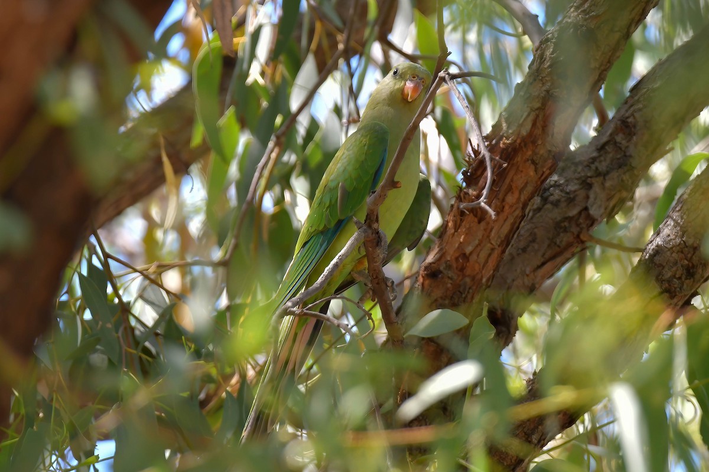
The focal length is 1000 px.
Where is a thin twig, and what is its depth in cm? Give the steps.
Pixel: (373, 219)
Opposite edges: (392, 344), (441, 72)
Size in the image = sqrt((441 - 392)^2 + (344 - 72)^2) = 276 px
True size: about 20.3 cm
Distance from the camera = focal length * true size / size in the image = 1000 * 20.3 / 276 = 73.6 cm
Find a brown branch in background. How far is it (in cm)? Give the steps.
Pixel: (274, 152)
Opposite edges: (221, 258), (340, 48)
Size in the image = sqrt((340 - 221)^2 + (258 - 48)^2) = 241 px
True size: about 24.4 cm
Distance from the camera = focal length * true size / size in the image = 1000 * 24.4 / 241 = 101.2 cm
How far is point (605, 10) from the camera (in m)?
0.796
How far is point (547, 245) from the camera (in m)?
0.865
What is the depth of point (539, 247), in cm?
86.7
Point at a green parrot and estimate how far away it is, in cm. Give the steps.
Pixel: (341, 226)
Opposite edges: (244, 439), (415, 65)
Size in the image = sqrt((415 - 244)^2 + (439 - 65)^2) = 411 px
True size: about 38.0 cm
Distance from the camera = focal length * true size / size in the image = 1000 * 38.0 / 411 = 92.5 cm
